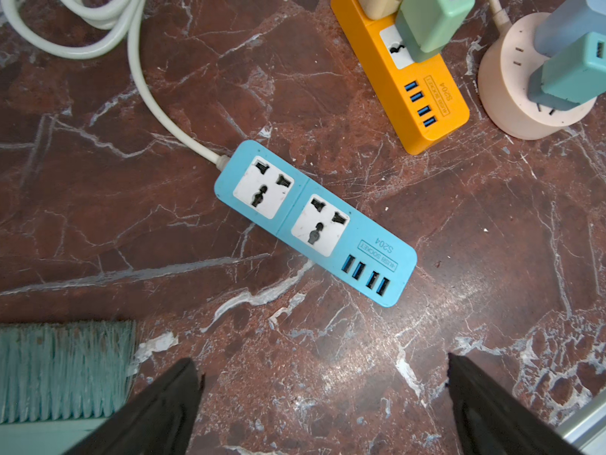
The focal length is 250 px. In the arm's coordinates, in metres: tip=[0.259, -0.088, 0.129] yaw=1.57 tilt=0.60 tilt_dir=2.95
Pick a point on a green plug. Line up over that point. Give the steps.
Green plug: at (429, 28)
Where the gripper would land: (304, 308)
Offset right in the image ~ 0.084 m
Offset up in the image ~ 0.192 m
Image right, in the arm's axes = (cos(yaw), sin(yaw)) = (cos(1.57), sin(1.57)) = (0.001, 1.000)
Image up, in the arm's axes = (-sin(yaw), cos(yaw)) = (-1.000, 0.001)
Move = offset right * image right + offset up * image up = 0.084 * (0.001, 1.000) + 0.192 * (-1.000, 0.001) = (-0.192, 0.084) m
New position = tip + move = (0.259, -0.088) + (-0.192, 0.084) = (0.067, -0.004) m
Distance to move = sqrt((-0.192)**2 + 0.084**2) = 0.210 m
Lined up already (within 0.02 m)? 0.210 >= 0.02, so no
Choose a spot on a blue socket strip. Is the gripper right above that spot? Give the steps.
Blue socket strip: at (314, 221)
Where the gripper would land: (304, 308)
Offset right in the image ~ 0.005 m
Offset up in the image ~ 0.065 m
Image right, in the arm's axes = (cos(yaw), sin(yaw)) = (cos(1.57), sin(1.57)) = (0.001, 1.000)
Image up, in the arm's axes = (-sin(yaw), cos(yaw)) = (-1.000, 0.001)
Move = offset right * image right + offset up * image up = 0.005 * (0.001, 1.000) + 0.065 * (-1.000, 0.001) = (-0.065, 0.005) m
New position = tip + move = (0.259, -0.088) + (-0.065, 0.005) = (0.194, -0.083) m
Distance to move = sqrt((-0.065)**2 + 0.005**2) = 0.065 m
Lined up (within 0.02 m)? 0.065 >= 0.02, so no
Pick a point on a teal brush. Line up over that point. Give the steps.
Teal brush: at (42, 370)
Where the gripper would land: (304, 308)
Offset right in the image ~ -0.185 m
Offset up in the image ~ -0.034 m
Image right, in the arm's axes = (cos(yaw), sin(yaw)) = (cos(1.57), sin(1.57)) = (0.001, 1.000)
Image up, in the arm's axes = (-sin(yaw), cos(yaw)) = (-1.000, 0.001)
Move = offset right * image right + offset up * image up = -0.185 * (0.001, 1.000) + (-0.034) * (-1.000, 0.001) = (0.034, -0.185) m
New position = tip + move = (0.259, -0.088) + (0.034, -0.185) = (0.293, -0.273) m
Distance to move = sqrt(0.034**2 + (-0.185)**2) = 0.188 m
Lined up already (within 0.02 m)? 0.188 >= 0.02, so no
